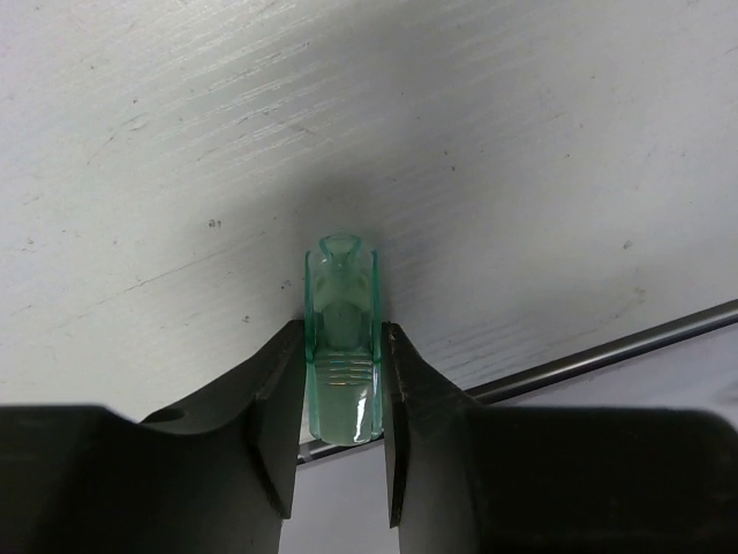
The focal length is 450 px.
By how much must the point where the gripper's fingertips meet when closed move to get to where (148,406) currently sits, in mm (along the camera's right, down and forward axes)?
(-74, 30, 18)

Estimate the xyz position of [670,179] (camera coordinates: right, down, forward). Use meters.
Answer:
(0.088, -0.029, 0.127)

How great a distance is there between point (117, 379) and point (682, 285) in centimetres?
19.7

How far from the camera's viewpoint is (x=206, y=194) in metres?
0.121

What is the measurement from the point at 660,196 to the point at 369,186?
8.5 centimetres

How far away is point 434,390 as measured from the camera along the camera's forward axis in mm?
88

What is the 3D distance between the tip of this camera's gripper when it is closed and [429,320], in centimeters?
2.9

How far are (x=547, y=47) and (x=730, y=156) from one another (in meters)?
0.065

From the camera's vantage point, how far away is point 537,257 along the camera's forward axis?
140 mm

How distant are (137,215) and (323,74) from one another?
0.063 metres

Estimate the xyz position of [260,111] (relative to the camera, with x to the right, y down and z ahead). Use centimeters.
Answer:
(-2.4, -4.1, 11.0)

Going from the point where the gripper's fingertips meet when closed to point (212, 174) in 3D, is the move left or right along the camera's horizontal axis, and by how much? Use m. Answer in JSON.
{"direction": "left", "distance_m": 0.033}

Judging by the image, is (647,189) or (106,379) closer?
(647,189)

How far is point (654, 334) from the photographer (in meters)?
0.162

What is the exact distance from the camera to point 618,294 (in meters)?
0.151

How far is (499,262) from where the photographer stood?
14.0cm

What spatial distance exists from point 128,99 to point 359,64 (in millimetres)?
55

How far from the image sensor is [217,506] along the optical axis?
6.2 centimetres

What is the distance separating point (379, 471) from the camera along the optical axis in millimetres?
196

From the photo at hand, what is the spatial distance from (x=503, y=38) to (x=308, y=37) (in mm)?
45

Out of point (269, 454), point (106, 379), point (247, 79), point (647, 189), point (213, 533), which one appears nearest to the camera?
point (213, 533)

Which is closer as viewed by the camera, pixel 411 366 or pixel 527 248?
pixel 411 366

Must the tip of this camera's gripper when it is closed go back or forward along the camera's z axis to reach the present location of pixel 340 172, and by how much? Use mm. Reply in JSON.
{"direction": "back", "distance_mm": 29}

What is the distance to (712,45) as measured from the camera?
0.108m

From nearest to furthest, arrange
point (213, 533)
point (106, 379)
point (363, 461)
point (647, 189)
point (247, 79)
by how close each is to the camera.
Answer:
point (213, 533)
point (247, 79)
point (647, 189)
point (106, 379)
point (363, 461)

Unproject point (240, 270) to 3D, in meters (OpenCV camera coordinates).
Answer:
(-0.036, -0.003, 0.136)

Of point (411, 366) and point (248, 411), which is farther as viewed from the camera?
point (411, 366)
